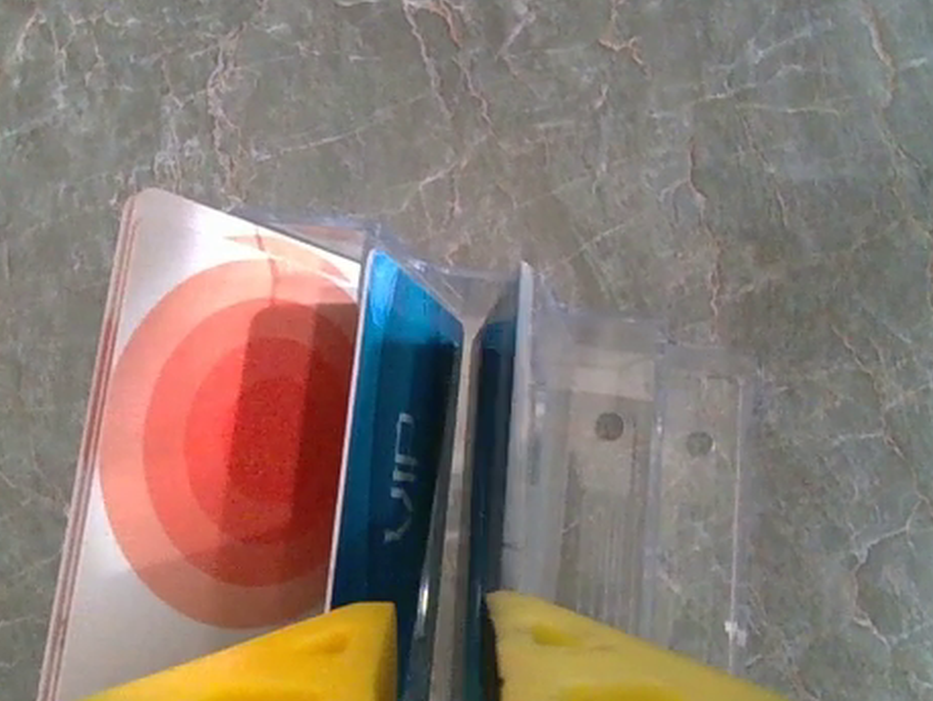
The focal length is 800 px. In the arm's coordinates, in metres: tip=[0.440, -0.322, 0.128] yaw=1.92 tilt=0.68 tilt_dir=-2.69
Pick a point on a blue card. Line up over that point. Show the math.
Blue card: pixel (400, 461)
Spot straight below the gripper: (473, 580)
Error right in the picture ≈ -0.008 m
Error up in the picture ≈ 0.023 m
Picture right, in the arm's axes = (cos(yaw), sin(yaw)) = (cos(1.92), sin(1.92)) = (-0.342, 0.940)
Picture up, in the arm's axes = (-sin(yaw), cos(yaw)) = (-0.940, -0.342)
Move = error right × picture right + error up × picture up = -0.008 × (-0.342, 0.940) + 0.023 × (-0.940, -0.342) = (-0.019, -0.015) m
Target = tip + move = (0.440, -0.322) + (-0.019, -0.015) = (0.421, -0.337) m
Distance to move = √((-0.019)² + (-0.015)²) = 0.024 m
Lined up already (within 0.02 m)? 0.024 ≥ 0.02, so no
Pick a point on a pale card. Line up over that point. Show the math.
Pale card: pixel (216, 441)
Spot straight below the gripper: (473, 580)
Error right in the picture ≈ -0.029 m
Error up in the picture ≈ 0.025 m
Picture right, in the arm's axes = (cos(yaw), sin(yaw)) = (cos(1.92), sin(1.92)) = (-0.342, 0.940)
Picture up, in the arm's axes = (-sin(yaw), cos(yaw)) = (-0.940, -0.342)
Move = error right × picture right + error up × picture up = -0.029 × (-0.342, 0.940) + 0.025 × (-0.940, -0.342) = (-0.014, -0.036) m
Target = tip + move = (0.440, -0.322) + (-0.014, -0.036) = (0.426, -0.358) m
Distance to move = √((-0.014)² + (-0.036)²) = 0.039 m
Lined up already (within 0.02 m)? 0.039 ≥ 0.02, so no
